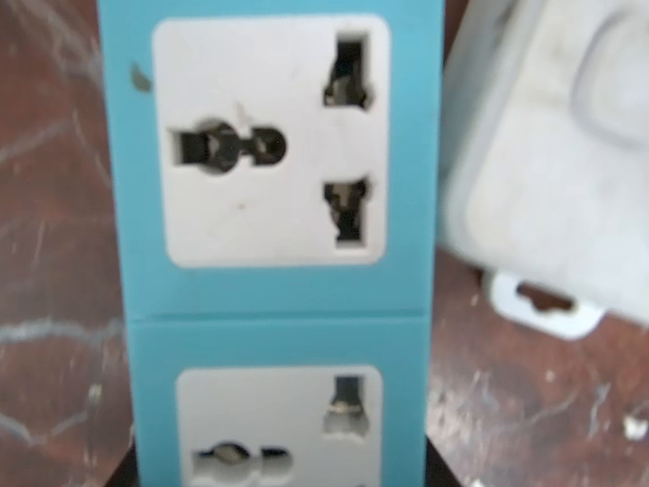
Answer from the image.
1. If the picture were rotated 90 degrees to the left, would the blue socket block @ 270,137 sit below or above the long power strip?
below
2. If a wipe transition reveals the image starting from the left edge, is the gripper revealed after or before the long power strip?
before
